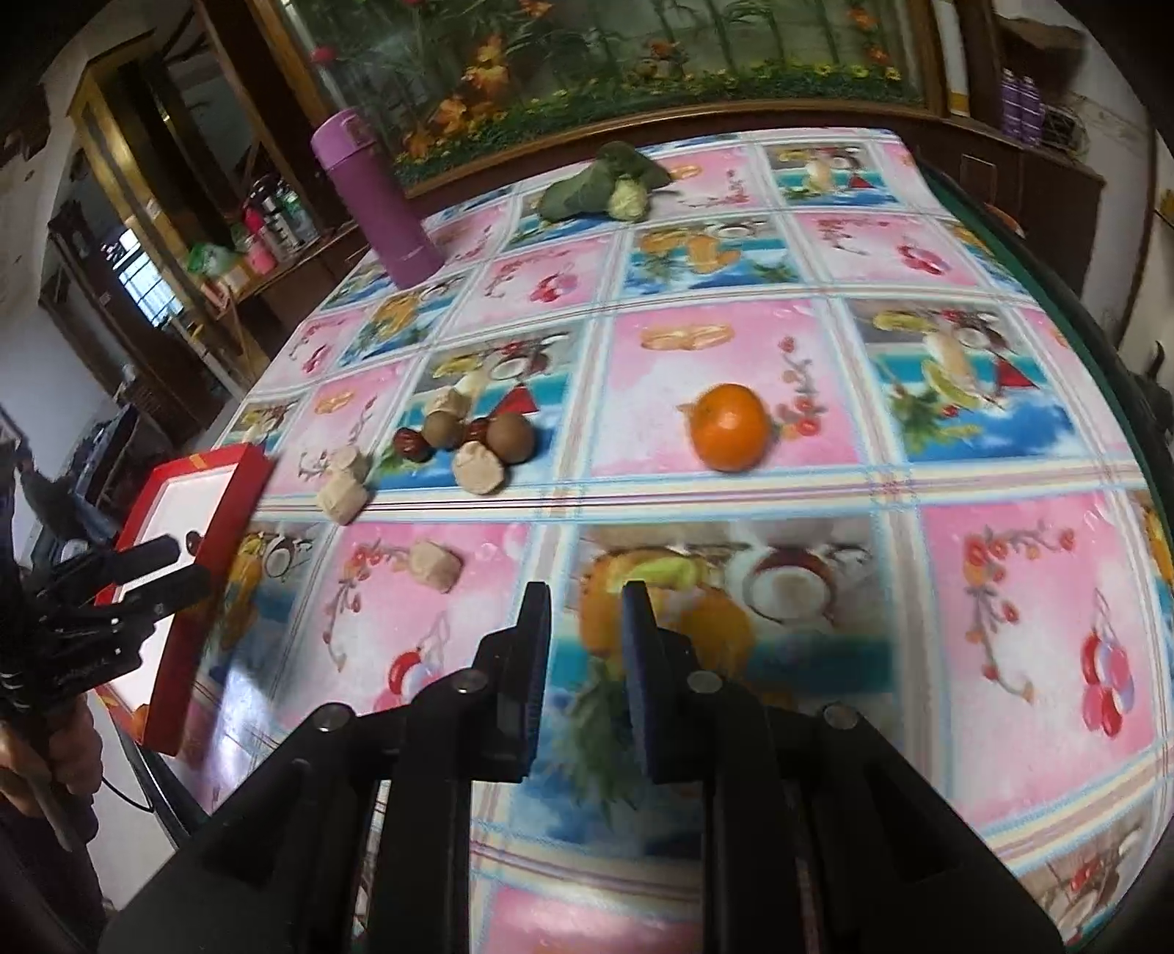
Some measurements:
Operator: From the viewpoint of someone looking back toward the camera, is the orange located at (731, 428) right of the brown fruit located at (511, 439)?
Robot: no
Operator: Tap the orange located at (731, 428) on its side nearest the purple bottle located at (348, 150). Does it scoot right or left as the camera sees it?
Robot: right
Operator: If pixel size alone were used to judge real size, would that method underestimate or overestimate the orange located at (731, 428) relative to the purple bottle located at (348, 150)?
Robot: overestimate
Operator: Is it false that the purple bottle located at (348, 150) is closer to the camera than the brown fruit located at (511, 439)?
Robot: yes
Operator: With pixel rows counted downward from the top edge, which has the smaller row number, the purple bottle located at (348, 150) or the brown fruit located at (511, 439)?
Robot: the purple bottle
